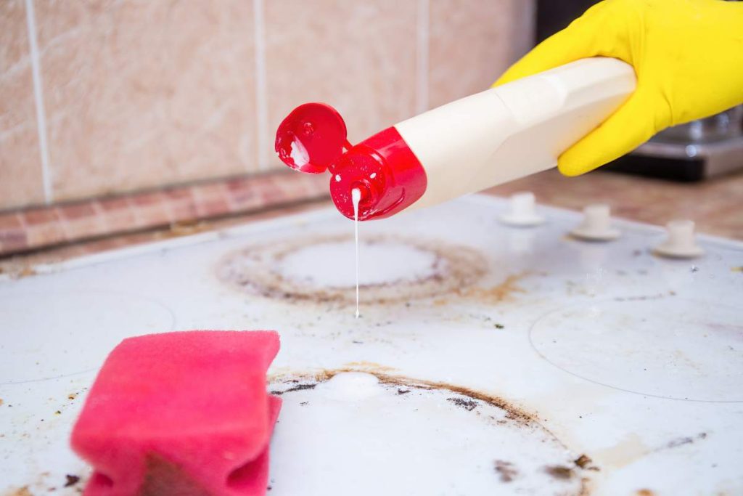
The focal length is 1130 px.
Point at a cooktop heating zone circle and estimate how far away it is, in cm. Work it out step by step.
Location: (337, 269)
Opposite edges: (217, 271), (487, 267)
Size in the image = √((487 - 217)² + (271 - 267)²) = 270 px
Real size ≈ 19.3 cm
Depth = focal length × real size / size in the image = 1130 × 19.3 / 270 = 80.8 cm
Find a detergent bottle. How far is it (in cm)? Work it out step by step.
Location: (457, 137)
Opposite edges: (287, 164), (632, 90)
Size in the image = √((632 - 287)² + (164 - 90)²) = 353 px
Real size ≈ 20.3 cm
Depth = focal length × real size / size in the image = 1130 × 20.3 / 353 = 65.0 cm
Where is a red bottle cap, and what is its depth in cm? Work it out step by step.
Location: (354, 165)
Opposite edges: (280, 124), (420, 197)
Size in the image = √((420 - 280)² + (197 - 124)²) = 158 px
Real size ≈ 8.7 cm
Depth = focal length × real size / size in the image = 1130 × 8.7 / 158 = 62.2 cm
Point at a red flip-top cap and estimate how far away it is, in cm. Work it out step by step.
Location: (311, 137)
Opposite edges: (281, 160), (341, 117)
Size in the image = √((341 - 281)² + (160 - 117)²) = 74 px
Real size ≈ 4.1 cm
Depth = focal length × real size / size in the image = 1130 × 4.1 / 74 = 62.6 cm
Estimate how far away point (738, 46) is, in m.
0.694
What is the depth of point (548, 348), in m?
0.656
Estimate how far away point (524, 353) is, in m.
0.650
